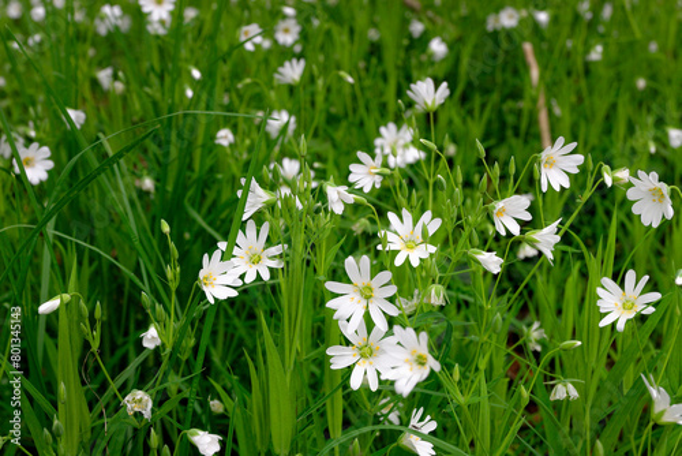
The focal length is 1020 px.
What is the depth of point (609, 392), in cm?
36.1
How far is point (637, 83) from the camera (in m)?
0.629
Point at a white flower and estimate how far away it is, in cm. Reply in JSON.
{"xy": [362, 295], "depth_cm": 33.1}
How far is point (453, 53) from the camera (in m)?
0.625
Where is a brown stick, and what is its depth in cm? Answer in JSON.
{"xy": [540, 96], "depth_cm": 60.9}
